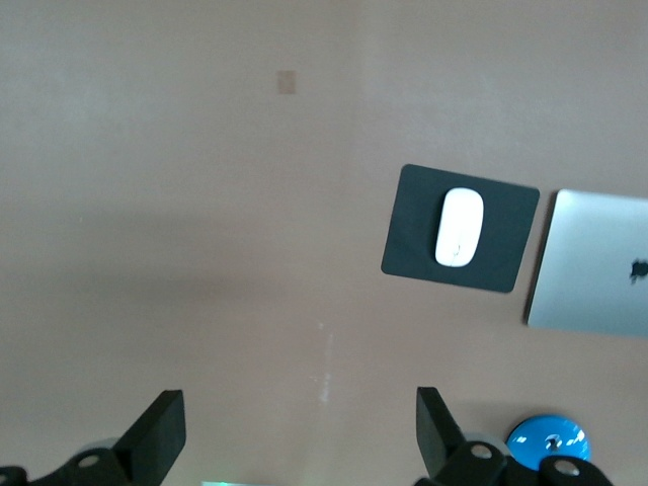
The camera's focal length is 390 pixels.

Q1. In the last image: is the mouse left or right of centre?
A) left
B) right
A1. B)

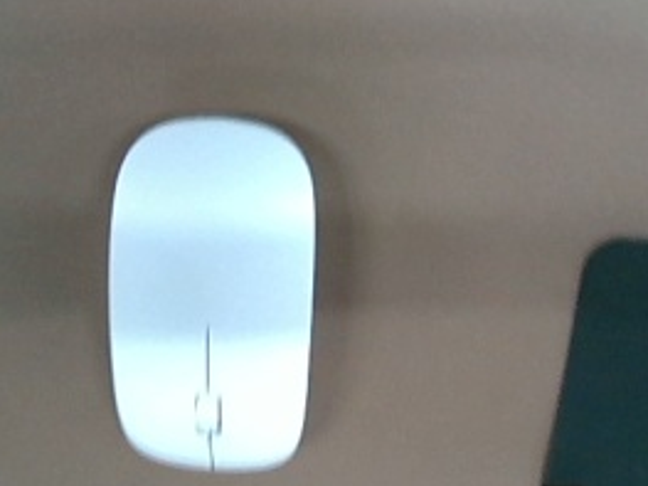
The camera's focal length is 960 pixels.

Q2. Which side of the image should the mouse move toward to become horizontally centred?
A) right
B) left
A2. A)

